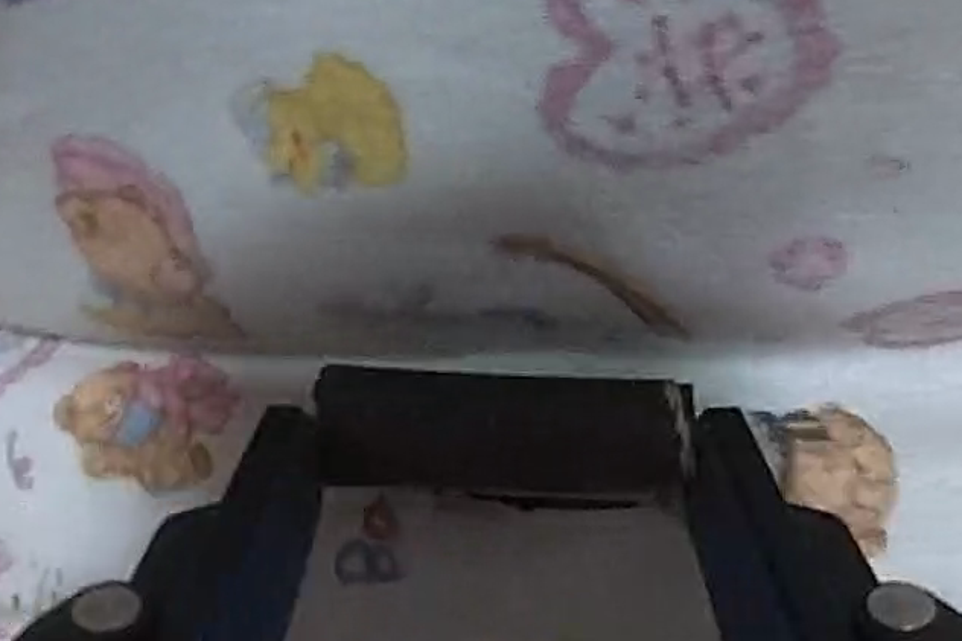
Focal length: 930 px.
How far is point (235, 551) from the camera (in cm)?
8.5
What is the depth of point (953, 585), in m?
0.12
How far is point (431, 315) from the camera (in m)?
0.12
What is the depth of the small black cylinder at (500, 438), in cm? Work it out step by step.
Real span ≈ 1.6 cm
Endpoints: (498, 500), (504, 375)
Span in pixels = √((504 - 498)² + (500 - 375)²) = 125 px
Distance from the camera = focal length × real span / span in pixels = 930 × 1.6 / 125 = 11.9 cm
